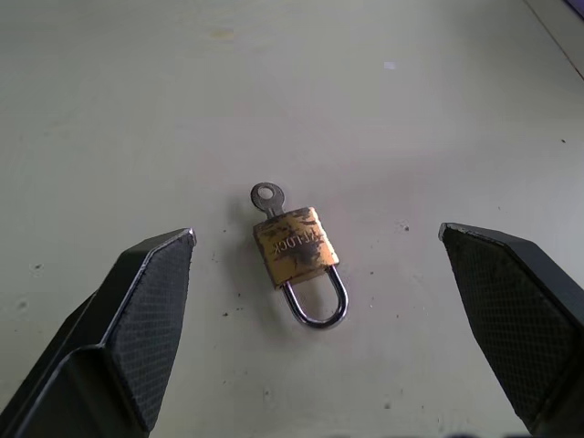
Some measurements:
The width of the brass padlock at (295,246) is 2.2 centimeters.
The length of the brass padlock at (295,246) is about 5.6 centimeters.
